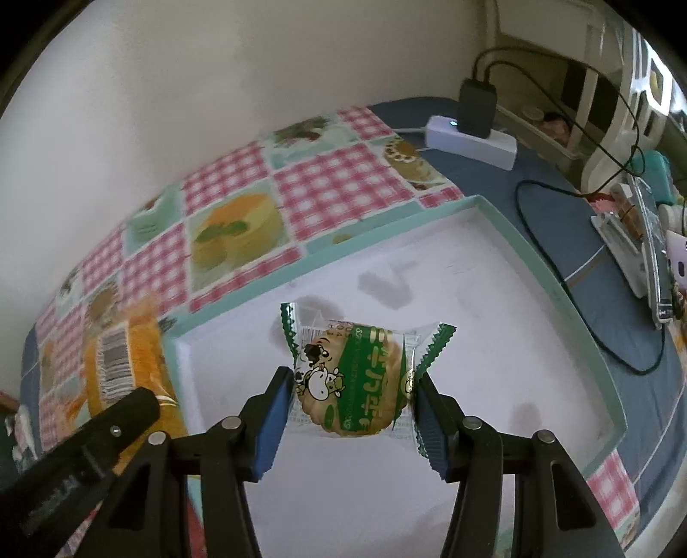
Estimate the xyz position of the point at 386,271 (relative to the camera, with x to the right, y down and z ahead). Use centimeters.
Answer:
(3.0, -2.4, 20.5)

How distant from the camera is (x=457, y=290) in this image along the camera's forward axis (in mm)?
189

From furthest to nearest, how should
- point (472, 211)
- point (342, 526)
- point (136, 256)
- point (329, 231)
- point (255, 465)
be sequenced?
1. point (136, 256)
2. point (329, 231)
3. point (472, 211)
4. point (342, 526)
5. point (255, 465)

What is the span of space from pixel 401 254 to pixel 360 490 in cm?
17.9

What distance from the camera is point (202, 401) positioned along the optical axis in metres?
0.18

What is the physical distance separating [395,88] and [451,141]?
0.642ft

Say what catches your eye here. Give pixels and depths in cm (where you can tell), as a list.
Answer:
- green-and-clear biscuit packet (357, 382)
- white box (537, 275): 16.6 cm
- white power strip (470, 140): 24.4 cm

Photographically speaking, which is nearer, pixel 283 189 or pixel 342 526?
pixel 342 526

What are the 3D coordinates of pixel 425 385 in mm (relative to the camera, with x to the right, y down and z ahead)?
(31, 33, 99)

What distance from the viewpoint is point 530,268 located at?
17.2cm

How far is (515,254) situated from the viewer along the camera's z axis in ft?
0.60

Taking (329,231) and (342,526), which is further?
(329,231)

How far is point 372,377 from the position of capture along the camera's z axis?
0.10m

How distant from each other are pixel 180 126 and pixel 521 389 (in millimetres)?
499

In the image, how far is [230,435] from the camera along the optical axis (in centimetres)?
6.7

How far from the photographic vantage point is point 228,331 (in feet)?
0.65

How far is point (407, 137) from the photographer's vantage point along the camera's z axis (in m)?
0.29

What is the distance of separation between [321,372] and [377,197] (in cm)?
19.7
